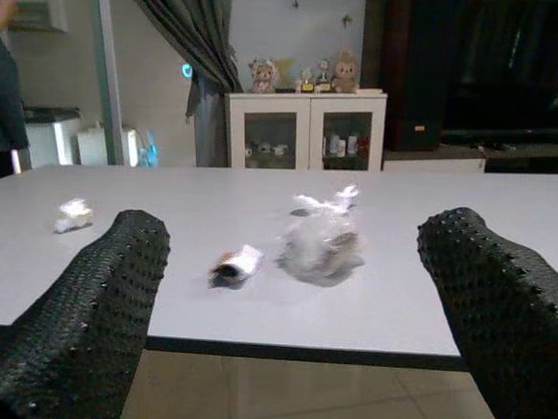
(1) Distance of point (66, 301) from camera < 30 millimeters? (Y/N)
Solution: N
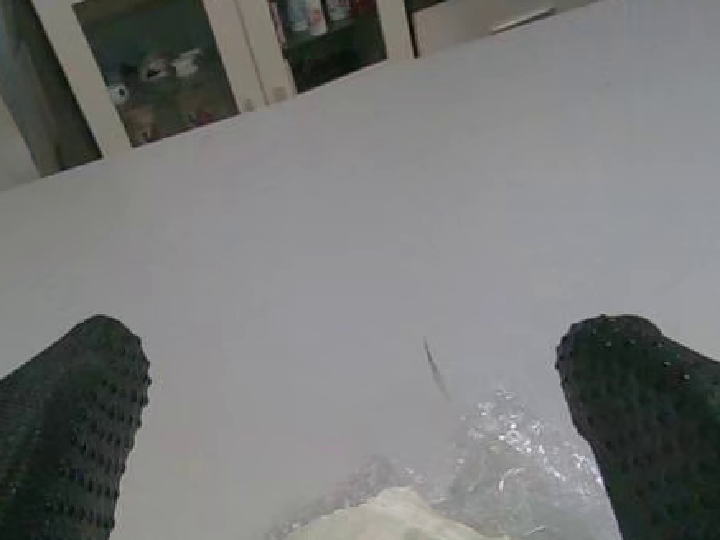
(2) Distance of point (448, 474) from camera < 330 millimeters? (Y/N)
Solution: Y
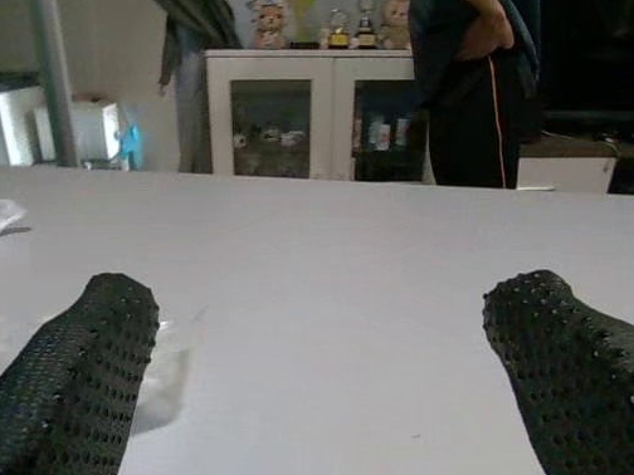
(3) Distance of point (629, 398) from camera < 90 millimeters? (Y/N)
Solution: Y
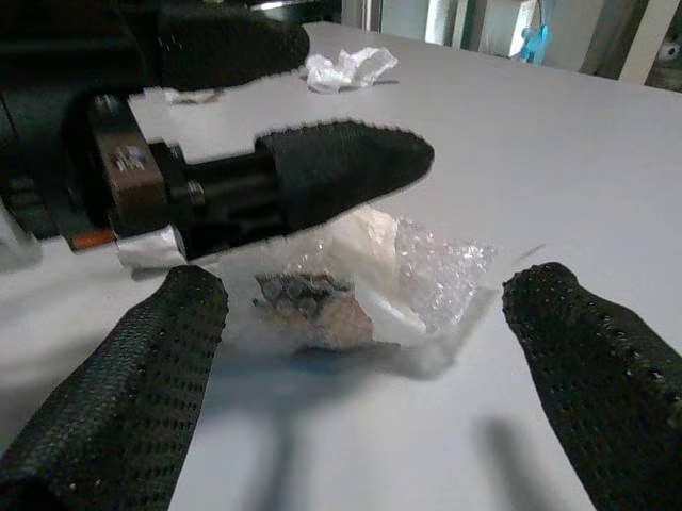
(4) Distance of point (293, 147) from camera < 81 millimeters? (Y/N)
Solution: N
